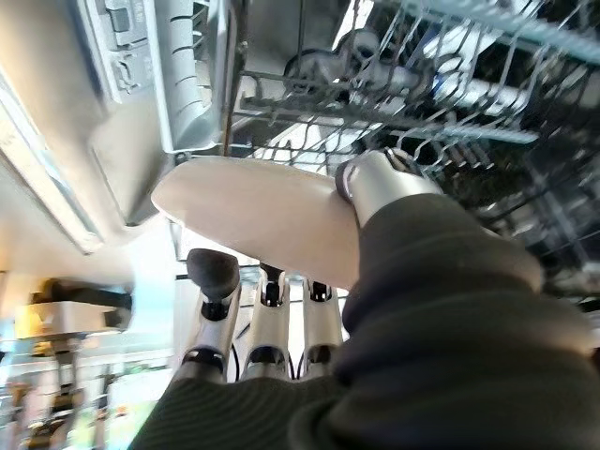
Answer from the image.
Along the viewing direction, how far away is the surface at (309,71)? Round it. Tell me briefly. Close to 22 cm.
